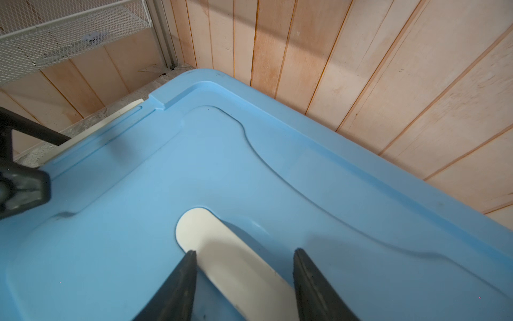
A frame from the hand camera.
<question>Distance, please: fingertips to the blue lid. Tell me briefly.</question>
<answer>About 7.8 cm.</answer>
